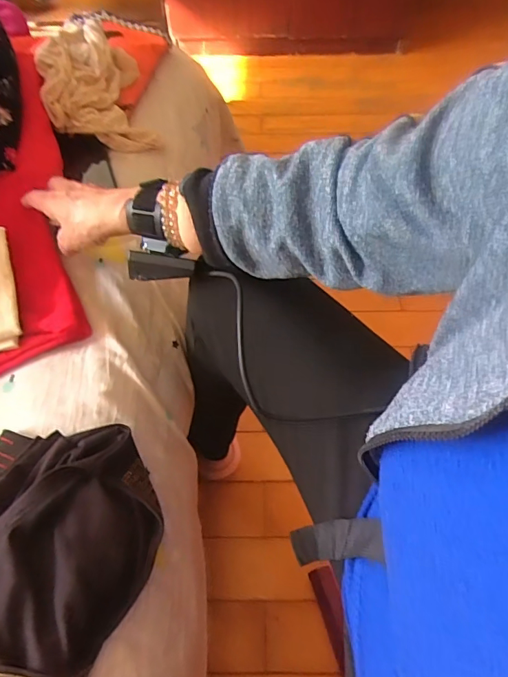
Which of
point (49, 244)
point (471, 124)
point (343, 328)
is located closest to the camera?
point (471, 124)

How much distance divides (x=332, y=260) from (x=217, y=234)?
0.328ft

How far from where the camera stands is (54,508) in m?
0.388

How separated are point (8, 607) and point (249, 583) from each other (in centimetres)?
45.9

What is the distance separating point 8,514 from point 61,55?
25.16 inches

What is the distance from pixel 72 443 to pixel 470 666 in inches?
13.61

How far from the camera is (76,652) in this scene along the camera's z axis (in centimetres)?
34.8

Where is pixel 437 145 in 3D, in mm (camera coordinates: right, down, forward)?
(101, -107, 260)

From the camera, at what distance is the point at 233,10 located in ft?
5.111

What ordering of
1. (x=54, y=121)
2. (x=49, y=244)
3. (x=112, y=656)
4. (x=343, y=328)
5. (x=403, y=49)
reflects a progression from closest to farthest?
(x=112, y=656)
(x=343, y=328)
(x=49, y=244)
(x=54, y=121)
(x=403, y=49)

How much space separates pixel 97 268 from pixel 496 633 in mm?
509

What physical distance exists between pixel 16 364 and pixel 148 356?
13.4cm

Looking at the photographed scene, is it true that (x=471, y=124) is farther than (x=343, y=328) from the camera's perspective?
No

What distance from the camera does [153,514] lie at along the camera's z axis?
1.361ft

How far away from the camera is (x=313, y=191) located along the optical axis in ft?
1.164

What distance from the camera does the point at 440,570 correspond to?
19.8 cm

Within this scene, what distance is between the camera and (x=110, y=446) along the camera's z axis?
1.389ft

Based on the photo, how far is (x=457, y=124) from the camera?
248 mm

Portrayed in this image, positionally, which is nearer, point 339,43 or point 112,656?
point 112,656

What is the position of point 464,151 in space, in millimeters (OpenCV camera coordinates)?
(108, -96, 241)

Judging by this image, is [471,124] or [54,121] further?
[54,121]

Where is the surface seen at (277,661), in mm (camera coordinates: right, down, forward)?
(33, 464, 675)

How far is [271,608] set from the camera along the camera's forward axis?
71.1 centimetres
